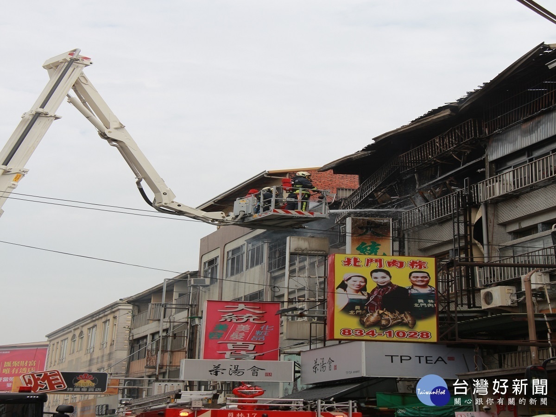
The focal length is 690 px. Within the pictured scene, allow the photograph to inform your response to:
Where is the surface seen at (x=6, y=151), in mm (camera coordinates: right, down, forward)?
(-6947, -1463, 17562)

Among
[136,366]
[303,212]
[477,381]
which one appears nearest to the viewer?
[477,381]

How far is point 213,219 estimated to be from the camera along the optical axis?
22.0 meters

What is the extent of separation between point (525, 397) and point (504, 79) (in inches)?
395

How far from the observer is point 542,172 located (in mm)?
20500

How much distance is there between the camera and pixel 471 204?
2308 cm

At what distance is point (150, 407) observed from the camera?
50.5ft

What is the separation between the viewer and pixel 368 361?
21.5 meters

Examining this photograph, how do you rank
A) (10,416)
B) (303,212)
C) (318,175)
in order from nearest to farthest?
(10,416) < (303,212) < (318,175)

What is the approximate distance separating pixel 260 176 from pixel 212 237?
27.5 ft

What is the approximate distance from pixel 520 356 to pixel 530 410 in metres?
2.19

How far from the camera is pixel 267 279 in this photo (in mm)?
33750

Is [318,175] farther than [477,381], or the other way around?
[318,175]

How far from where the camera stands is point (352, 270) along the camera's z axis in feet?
68.7

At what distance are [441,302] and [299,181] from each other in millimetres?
5996

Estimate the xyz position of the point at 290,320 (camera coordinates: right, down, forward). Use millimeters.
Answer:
(528, 4653, 28453)

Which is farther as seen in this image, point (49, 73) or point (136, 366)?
point (136, 366)

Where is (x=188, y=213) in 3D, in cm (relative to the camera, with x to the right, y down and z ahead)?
(-286, 16, 2194)

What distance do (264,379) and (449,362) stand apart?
5.81 m

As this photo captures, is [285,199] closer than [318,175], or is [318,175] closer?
[285,199]

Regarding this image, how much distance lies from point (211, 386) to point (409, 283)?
16.2m

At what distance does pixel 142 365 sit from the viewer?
48.8m

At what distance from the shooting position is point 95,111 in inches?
824
